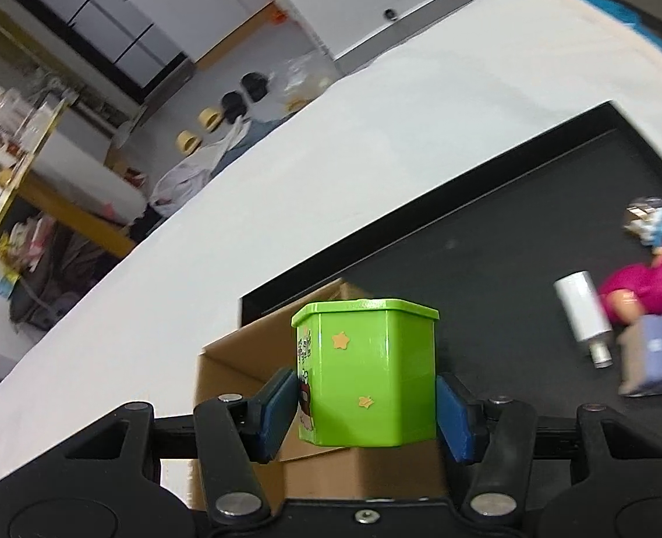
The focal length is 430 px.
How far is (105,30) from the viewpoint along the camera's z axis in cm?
234.6

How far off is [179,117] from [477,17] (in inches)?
80.45

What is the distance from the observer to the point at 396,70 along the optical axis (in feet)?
1.661

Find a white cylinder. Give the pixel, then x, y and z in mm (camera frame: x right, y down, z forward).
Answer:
[584,312], at (149, 26, 224)

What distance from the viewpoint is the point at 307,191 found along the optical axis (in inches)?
19.36

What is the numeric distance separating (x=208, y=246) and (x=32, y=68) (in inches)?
111.90

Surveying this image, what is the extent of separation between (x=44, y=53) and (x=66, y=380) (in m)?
2.765

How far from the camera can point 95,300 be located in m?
0.738

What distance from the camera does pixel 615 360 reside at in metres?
0.226

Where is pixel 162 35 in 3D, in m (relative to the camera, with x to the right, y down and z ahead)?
(-1.166, -1.565, 2.475)

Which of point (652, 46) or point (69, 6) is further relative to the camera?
point (69, 6)

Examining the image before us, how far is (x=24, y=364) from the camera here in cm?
89.7

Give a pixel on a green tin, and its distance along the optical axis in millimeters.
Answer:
[369,374], 120 millimeters

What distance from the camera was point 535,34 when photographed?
1.283 feet

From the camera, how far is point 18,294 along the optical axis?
132.8cm

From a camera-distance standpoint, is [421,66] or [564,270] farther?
[421,66]

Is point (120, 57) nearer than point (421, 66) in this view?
No

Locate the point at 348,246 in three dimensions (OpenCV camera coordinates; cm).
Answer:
(1.5, -2.0, 37.8)

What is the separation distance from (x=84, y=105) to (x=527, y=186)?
3008 millimetres

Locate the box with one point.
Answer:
[250, 379]
